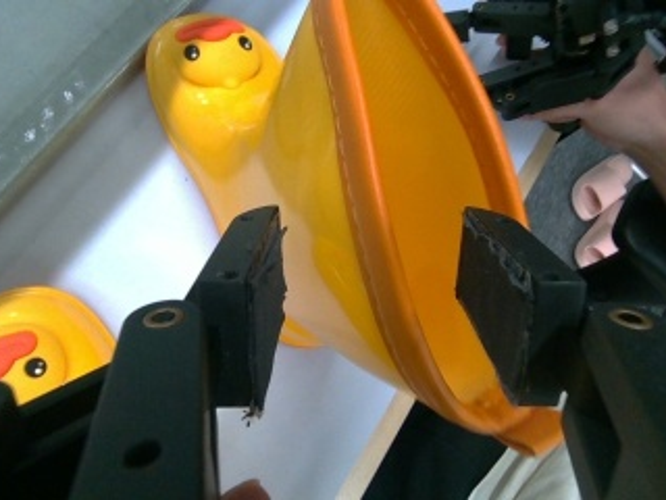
Please give distance of the spot at pixel x=454, y=455 from the spot at pixel x=660, y=234. Report lengths in centimetres. Roughly is fine. Leave out the unit.
28

Tell me the distance from the viewpoint to the spot at pixel x=454, y=455. Report lengths in centimetres. Roughly is fine. Leave out the unit.
38

Which would the camera see as farther away: the spot at pixel x=252, y=259 or the spot at pixel x=642, y=203?
spot at pixel x=642, y=203

Camera-to-spot at pixel x=660, y=234 range in centimetres? Roughly is fine. Leave out the unit.
41

distance camera the spot at pixel x=483, y=242
Report lengths in centimetres. Roughly is fine. Leave out the unit.
10

Depth to the spot at pixel x=186, y=267, please. Report lengths in centimetres. Roughly is fine. Leave out the unit.
27

I'd like the distance from the camera to the spot at pixel x=569, y=55. Report lengths in centimetres. Roughly is fine. Leave out the unit.
27

